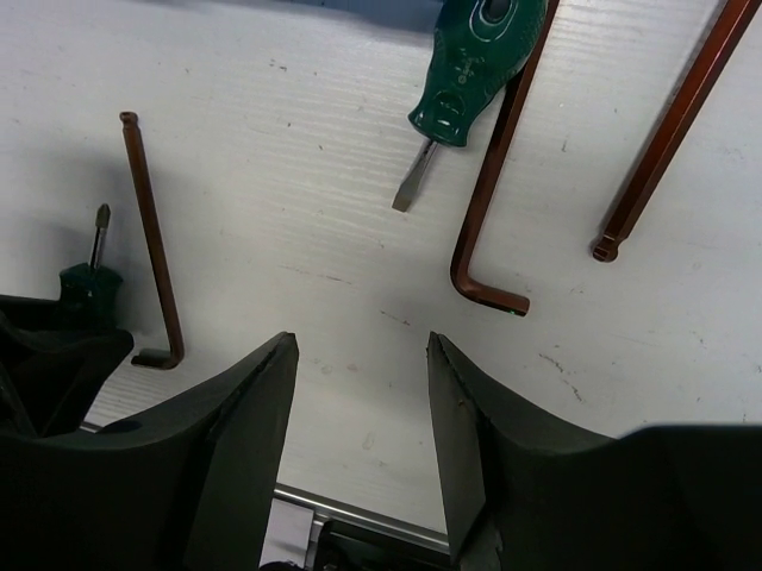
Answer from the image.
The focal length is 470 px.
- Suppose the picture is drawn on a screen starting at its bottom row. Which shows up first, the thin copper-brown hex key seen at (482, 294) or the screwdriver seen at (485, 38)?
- The thin copper-brown hex key.
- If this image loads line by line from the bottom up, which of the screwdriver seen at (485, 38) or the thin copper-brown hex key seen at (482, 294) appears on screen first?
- The thin copper-brown hex key.
